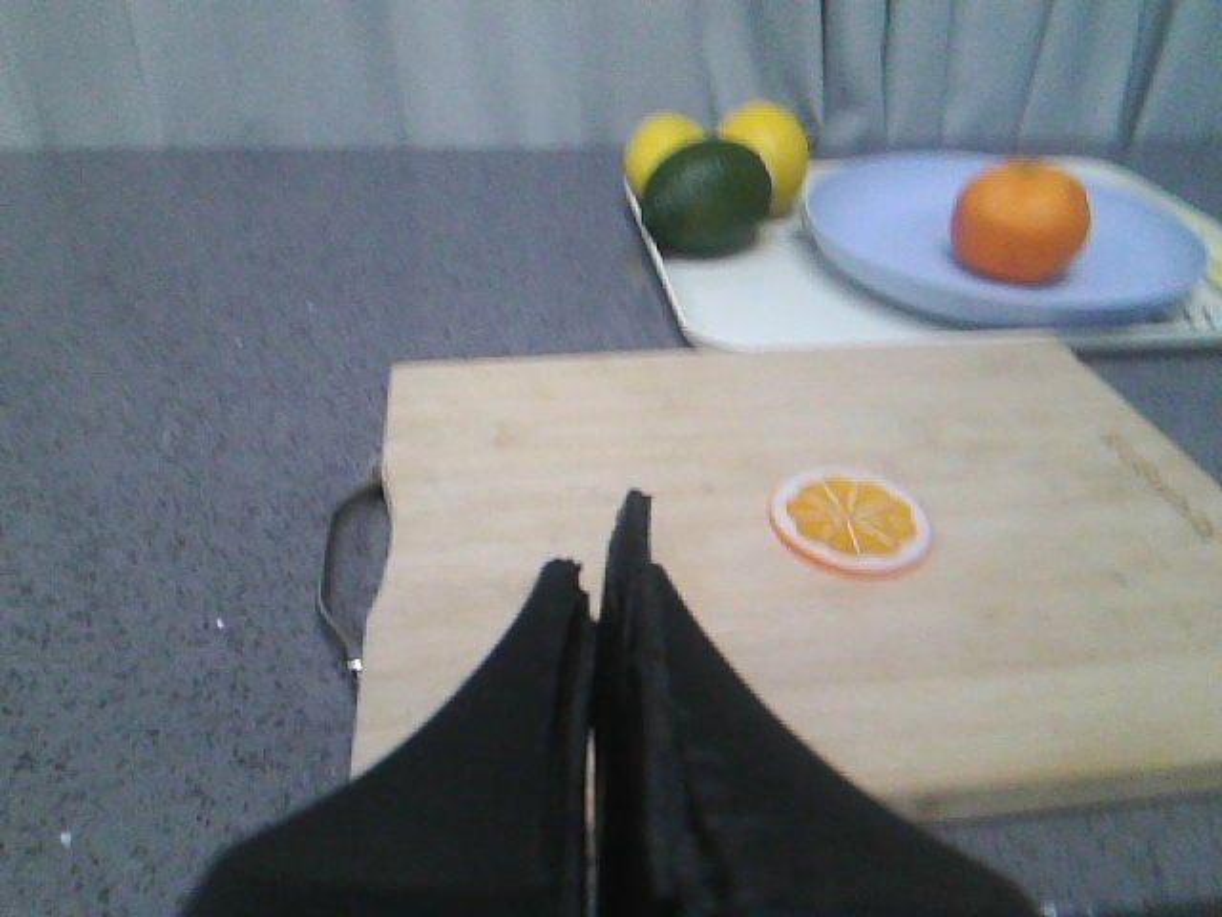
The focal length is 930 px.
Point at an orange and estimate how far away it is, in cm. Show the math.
Pixel: (1020, 224)
Endpoints: (1020, 159), (1020, 281)
Size in the image = 281 - 159 = 122 px
True size ≈ 7.0 cm
Distance from the camera = focal length × true size / size in the image = 930 × 7.0 / 122 = 53.4 cm
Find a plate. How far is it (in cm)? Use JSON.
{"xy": [875, 214], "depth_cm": 63.8}
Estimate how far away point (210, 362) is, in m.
0.460
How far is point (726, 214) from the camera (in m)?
0.559
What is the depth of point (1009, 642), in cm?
29.9
